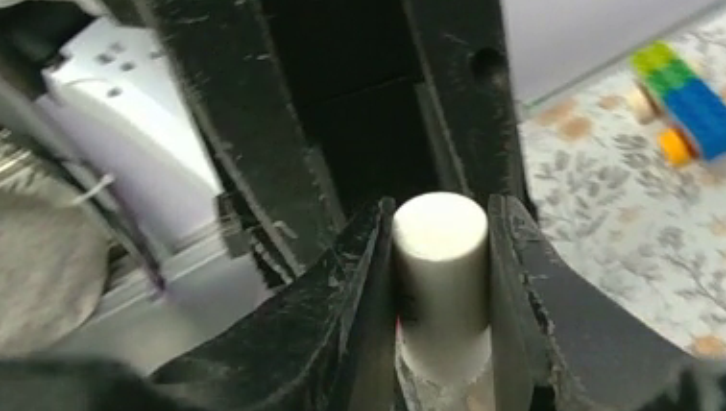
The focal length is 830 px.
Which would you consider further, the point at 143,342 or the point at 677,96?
the point at 143,342

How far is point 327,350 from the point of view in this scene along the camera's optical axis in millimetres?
83

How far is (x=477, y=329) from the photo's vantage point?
0.451 ft

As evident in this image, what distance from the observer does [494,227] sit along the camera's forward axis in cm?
12.4

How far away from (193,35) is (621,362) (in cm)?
10.8

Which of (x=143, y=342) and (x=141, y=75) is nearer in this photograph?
(x=141, y=75)

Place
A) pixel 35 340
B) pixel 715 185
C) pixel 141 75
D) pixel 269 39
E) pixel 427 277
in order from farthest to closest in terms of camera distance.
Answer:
pixel 35 340 > pixel 715 185 > pixel 141 75 > pixel 269 39 > pixel 427 277

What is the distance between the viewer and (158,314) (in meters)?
0.806

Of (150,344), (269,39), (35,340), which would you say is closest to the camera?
(269,39)

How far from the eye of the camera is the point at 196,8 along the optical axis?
154 mm

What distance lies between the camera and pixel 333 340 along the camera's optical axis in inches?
3.37

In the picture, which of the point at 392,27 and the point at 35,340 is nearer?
the point at 392,27

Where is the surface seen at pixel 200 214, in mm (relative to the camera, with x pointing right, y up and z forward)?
(-159, -7, 852)

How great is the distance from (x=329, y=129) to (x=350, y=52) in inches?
0.76

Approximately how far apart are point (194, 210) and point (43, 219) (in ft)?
0.468

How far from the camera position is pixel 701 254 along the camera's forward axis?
0.524 meters

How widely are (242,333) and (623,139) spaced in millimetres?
591

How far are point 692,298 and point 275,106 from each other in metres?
0.417

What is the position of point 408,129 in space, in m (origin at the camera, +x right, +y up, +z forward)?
(0.011, 0.018, 0.194)

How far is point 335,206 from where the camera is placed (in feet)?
0.549

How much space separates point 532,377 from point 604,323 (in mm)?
18

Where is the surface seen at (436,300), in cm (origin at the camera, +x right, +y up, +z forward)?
(1.2, -1.5, 13.1)

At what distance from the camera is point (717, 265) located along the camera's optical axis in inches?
20.24
